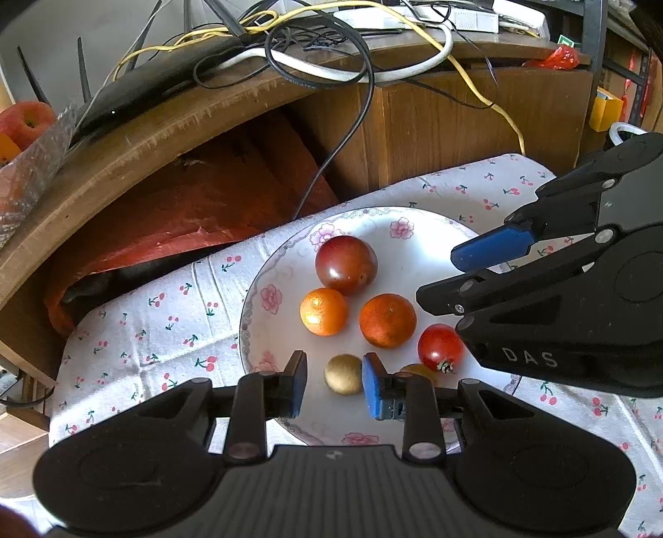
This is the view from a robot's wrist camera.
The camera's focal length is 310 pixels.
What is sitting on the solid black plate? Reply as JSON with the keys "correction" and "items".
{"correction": "The plate is white with pink flowers, not solid black", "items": ["a dark red round fruit", "two orange fruits", "a bright red tomato", "two small tan round fruits"]}
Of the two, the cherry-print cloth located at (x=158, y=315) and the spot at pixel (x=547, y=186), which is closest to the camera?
Going with the spot at pixel (x=547, y=186).
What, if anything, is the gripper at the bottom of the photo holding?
Nothing; its jaws look open
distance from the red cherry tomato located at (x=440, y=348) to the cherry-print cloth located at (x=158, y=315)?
I'd say 227 mm.
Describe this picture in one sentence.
Two black grippers with blue-tipped fingers reach toward a floral white plate of small round fruits on a cherry-print cloth, beside a curved wooden desk strewn with cables.
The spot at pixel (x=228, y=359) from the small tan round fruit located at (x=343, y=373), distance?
roughly 91 mm
